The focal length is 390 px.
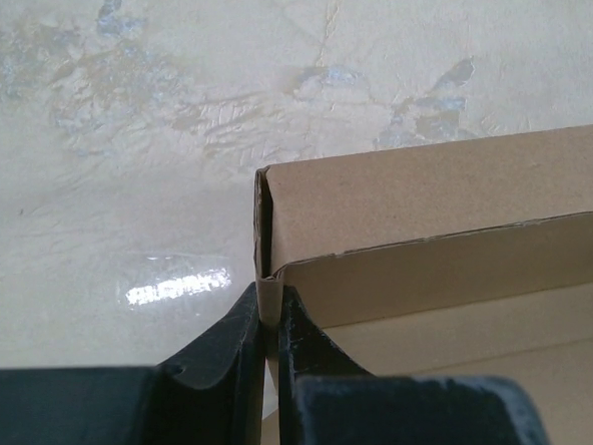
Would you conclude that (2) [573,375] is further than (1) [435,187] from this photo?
Yes

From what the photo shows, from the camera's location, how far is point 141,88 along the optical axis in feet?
0.844

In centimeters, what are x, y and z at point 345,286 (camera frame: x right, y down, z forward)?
(2.1, 2.7, 16.8)

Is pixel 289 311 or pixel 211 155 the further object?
pixel 211 155

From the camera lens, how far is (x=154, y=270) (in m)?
0.230

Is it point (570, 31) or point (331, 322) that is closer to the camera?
point (331, 322)

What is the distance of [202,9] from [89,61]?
8.4 cm

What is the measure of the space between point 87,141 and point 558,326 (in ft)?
0.984

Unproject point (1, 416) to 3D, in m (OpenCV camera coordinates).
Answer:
(-0.024, 0.015, 0.030)

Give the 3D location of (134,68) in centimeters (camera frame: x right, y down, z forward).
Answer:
(-10.8, -10.3, 26.1)

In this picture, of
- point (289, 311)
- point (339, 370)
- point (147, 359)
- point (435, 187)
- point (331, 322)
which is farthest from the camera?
point (147, 359)

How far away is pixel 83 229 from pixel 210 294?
0.089 meters

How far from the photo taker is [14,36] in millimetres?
267

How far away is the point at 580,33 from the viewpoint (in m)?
0.262

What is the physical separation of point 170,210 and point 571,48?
11.12 inches

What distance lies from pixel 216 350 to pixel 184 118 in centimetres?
19.9

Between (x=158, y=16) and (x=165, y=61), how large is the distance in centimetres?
3.6

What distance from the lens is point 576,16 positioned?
0.265 meters

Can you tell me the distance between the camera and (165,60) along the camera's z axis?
0.858 ft

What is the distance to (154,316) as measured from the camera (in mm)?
224

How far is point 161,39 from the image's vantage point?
26.5 cm

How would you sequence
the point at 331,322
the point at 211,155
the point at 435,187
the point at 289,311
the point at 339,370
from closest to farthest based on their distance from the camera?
the point at 339,370 < the point at 435,187 < the point at 289,311 < the point at 331,322 < the point at 211,155

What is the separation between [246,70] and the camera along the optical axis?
259mm
